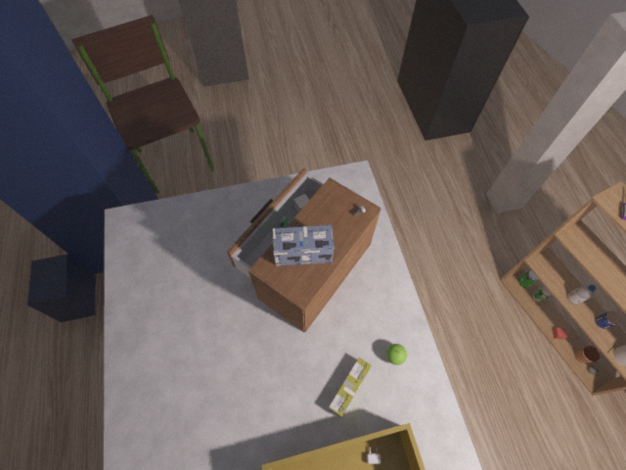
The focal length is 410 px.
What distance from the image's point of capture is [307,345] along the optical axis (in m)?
1.289

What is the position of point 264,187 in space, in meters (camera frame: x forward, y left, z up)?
(1.568, 0.187, 0.183)

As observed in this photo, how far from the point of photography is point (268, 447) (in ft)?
3.786

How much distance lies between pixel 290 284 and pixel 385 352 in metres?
0.404

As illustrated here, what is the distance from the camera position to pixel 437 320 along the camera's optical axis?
2232 millimetres

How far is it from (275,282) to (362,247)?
351 millimetres

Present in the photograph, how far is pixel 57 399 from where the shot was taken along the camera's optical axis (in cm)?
203.5

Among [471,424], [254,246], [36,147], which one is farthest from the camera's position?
[471,424]

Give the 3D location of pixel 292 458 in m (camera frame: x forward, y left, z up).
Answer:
(1.037, 0.051, -0.571)

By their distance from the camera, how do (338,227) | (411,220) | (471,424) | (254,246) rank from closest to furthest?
(338,227)
(254,246)
(471,424)
(411,220)

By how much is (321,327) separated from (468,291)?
1.314 metres

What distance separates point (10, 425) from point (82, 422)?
34.9cm

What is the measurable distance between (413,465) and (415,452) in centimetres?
7.6

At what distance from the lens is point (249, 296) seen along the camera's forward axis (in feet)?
4.474

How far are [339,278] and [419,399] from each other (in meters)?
0.430

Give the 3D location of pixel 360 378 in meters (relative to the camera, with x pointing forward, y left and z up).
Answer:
(1.206, -0.141, -0.426)

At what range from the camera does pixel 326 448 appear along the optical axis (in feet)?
3.436

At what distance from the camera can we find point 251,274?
1.151 meters

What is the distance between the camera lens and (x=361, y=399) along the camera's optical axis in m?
1.216

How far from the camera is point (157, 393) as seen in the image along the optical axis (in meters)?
1.220

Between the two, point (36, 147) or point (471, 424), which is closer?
point (36, 147)

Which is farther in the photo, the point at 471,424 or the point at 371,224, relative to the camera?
the point at 471,424

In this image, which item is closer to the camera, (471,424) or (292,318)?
(292,318)
